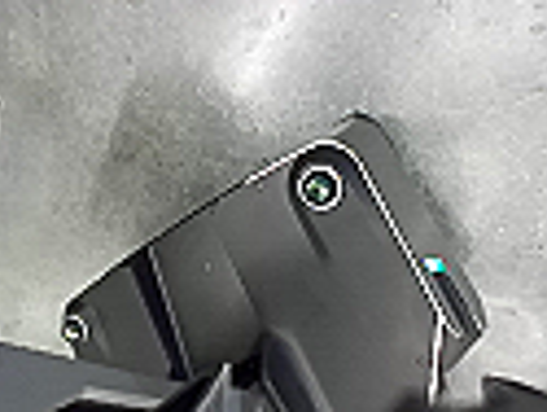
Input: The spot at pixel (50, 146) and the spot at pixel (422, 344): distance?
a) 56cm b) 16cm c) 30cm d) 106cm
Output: d)
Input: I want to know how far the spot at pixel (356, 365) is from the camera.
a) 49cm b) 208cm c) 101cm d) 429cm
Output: a)
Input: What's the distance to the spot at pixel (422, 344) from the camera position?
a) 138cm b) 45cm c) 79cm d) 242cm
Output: b)
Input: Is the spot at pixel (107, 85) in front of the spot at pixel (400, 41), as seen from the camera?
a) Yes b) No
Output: b)
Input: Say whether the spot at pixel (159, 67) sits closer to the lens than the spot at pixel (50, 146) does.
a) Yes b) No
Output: a)
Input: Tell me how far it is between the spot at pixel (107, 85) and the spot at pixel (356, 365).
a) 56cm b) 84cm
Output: b)
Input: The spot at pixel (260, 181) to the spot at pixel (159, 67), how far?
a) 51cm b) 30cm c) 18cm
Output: a)
